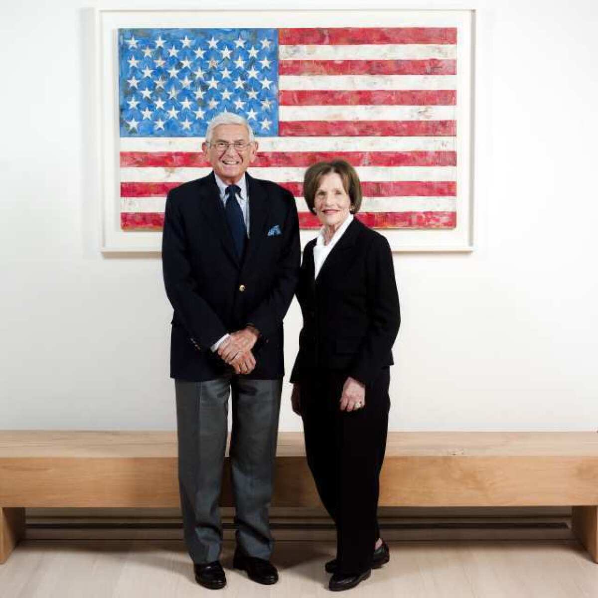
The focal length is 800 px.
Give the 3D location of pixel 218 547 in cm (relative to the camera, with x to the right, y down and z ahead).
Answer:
(-27, 82, 267)

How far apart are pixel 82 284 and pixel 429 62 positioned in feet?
5.63

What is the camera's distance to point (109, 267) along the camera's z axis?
3.39 metres

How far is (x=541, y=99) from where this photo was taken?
3.34m

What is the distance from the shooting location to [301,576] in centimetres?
271

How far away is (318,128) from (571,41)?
1114 millimetres

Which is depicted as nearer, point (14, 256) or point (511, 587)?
point (511, 587)

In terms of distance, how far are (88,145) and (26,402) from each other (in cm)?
114

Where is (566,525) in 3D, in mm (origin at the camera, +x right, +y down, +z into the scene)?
(1052, 890, 3156)

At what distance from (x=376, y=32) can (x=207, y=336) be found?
157 centimetres

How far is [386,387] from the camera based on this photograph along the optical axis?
256 cm

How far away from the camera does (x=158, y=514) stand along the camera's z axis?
3271mm

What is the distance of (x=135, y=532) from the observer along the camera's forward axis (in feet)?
10.2

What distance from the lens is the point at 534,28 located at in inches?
130

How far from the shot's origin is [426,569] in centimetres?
277

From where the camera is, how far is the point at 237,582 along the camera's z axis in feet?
8.71

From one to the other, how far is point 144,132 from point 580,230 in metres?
1.88

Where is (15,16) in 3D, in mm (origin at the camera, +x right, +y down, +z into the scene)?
(-1165, -1161, 3297)

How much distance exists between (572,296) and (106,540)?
7.05 feet

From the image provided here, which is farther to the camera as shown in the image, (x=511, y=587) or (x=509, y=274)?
(x=509, y=274)

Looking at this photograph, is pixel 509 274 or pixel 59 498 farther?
pixel 509 274
